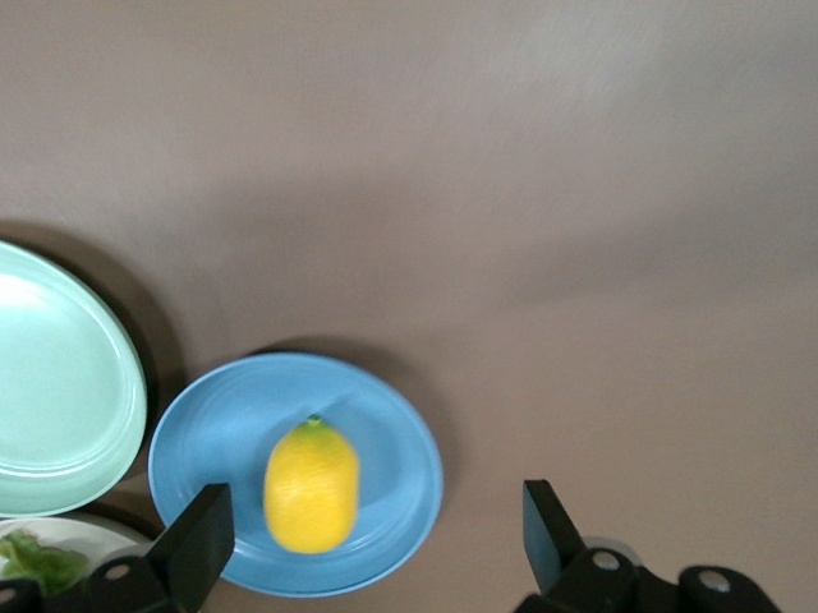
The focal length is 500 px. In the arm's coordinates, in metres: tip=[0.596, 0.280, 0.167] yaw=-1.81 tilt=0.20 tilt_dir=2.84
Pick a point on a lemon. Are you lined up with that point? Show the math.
Lemon: pixel (311, 479)
Going straight down, the gripper lands at: (395, 321)
Gap right in the picture ≈ -0.052 m
Gap up in the picture ≈ -0.085 m
Picture right, in the arm's axes = (cos(yaw), sin(yaw)) = (cos(-1.81), sin(-1.81)) = (-0.237, -0.972)
Picture up, in the arm's axes = (-sin(yaw), cos(yaw)) = (0.972, -0.237)
Move = gap right × picture right + gap up × picture up = -0.052 × (-0.237, -0.972) + (-0.085) × (0.972, -0.237) = (-0.070, 0.071) m
Target = tip + move = (0.596, 0.280) + (-0.070, 0.071) = (0.526, 0.351) m
Length of the move = √((-0.070)² + 0.071²) = 0.100 m
Lined up (within 0.02 m)? 0.100 ≥ 0.02, so no
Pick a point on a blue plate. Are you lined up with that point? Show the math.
Blue plate: pixel (217, 434)
Going straight down, the gripper lands at: (395, 321)
Gap right in the picture ≈ -0.126 m
Gap up in the picture ≈ -0.080 m
Picture right, in the arm's axes = (cos(yaw), sin(yaw)) = (cos(-1.81), sin(-1.81)) = (-0.237, -0.972)
Picture up, in the arm's axes = (-sin(yaw), cos(yaw)) = (0.972, -0.237)
Move = gap right × picture right + gap up × picture up = -0.126 × (-0.237, -0.972) + (-0.080) × (0.972, -0.237) = (-0.048, 0.141) m
Target = tip + move = (0.596, 0.280) + (-0.048, 0.141) = (0.548, 0.421) m
Length of the move = √((-0.048)² + 0.141²) = 0.149 m
Lined up (within 0.02 m)? 0.149 ≥ 0.02, so no
